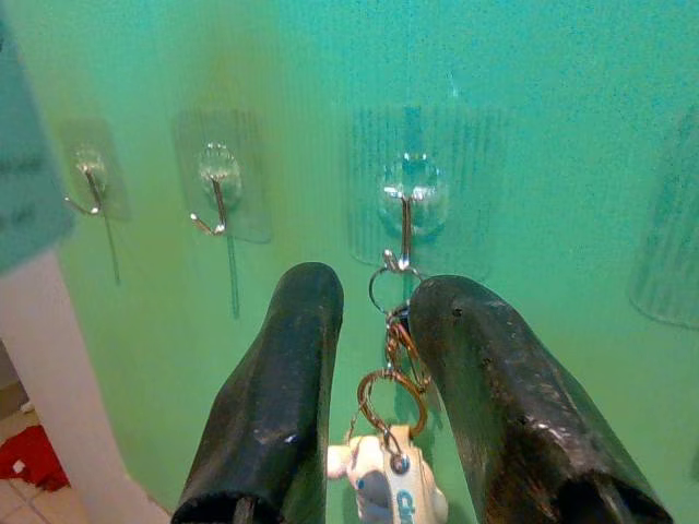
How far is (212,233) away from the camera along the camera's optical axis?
0.20m

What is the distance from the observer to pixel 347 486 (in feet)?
0.70

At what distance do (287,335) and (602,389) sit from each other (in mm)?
104

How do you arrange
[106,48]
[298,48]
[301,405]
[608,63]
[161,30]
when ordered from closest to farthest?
[301,405], [608,63], [298,48], [161,30], [106,48]

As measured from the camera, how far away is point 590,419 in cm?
6.1

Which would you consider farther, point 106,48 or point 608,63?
point 106,48

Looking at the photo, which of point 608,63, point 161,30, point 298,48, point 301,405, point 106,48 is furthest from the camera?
point 106,48

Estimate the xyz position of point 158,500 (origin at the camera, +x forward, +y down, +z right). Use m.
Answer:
(0.390, 0.221, -0.177)

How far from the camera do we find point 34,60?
240 millimetres

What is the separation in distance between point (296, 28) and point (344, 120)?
0.03 m

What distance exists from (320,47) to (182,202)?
0.10m

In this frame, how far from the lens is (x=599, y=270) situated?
11.6cm

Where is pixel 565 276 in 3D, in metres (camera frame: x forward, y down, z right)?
(0.121, 0.005, 0.060)

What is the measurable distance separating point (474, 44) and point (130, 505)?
22.25 inches

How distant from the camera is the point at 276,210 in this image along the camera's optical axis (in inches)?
6.87

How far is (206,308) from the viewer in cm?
22.6

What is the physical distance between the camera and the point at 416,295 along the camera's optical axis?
0.348 ft

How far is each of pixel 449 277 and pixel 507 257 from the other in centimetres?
3.9

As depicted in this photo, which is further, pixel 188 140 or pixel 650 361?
pixel 188 140

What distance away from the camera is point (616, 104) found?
10.1cm

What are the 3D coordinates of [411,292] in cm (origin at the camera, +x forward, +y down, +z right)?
(15.2, 1.2, 2.1)

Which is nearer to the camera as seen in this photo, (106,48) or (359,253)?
(359,253)

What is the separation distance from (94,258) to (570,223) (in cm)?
27.9
